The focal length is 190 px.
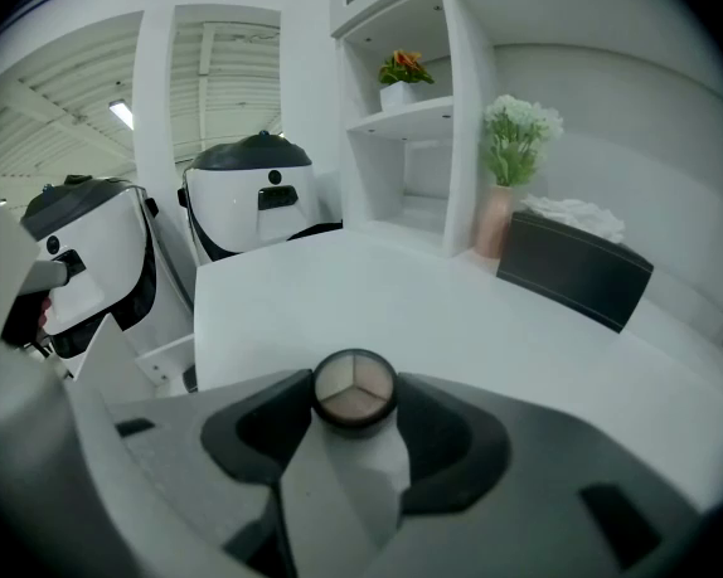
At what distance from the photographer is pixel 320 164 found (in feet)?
2.86

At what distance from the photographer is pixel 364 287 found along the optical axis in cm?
23.0

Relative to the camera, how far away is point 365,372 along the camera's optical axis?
0.10 metres

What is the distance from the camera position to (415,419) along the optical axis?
0.08 m

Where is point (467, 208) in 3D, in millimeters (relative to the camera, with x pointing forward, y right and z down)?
(287, 184, -137)

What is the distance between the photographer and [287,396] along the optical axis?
74 mm

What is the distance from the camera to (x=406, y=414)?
0.285ft

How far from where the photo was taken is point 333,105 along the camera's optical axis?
0.64 meters

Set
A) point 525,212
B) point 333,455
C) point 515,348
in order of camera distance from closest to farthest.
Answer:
point 333,455 → point 515,348 → point 525,212

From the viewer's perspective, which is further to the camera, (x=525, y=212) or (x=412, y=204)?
(x=412, y=204)

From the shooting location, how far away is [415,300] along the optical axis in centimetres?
20.6

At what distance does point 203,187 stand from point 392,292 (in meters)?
0.71

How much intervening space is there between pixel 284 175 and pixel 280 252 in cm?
45.7

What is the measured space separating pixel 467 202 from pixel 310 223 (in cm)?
64.9

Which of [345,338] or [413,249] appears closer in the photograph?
[345,338]

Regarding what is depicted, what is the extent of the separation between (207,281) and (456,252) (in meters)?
0.42

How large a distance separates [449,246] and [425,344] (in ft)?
0.69

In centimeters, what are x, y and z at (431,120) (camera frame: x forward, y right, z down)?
(26.6, 13.0, -30.8)

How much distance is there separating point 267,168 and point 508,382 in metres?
0.79

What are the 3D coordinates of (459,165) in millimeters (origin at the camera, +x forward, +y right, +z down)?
(232, 145, -181)

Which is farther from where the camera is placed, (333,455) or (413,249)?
(413,249)

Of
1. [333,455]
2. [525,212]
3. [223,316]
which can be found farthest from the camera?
[525,212]

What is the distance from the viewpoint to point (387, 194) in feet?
1.68
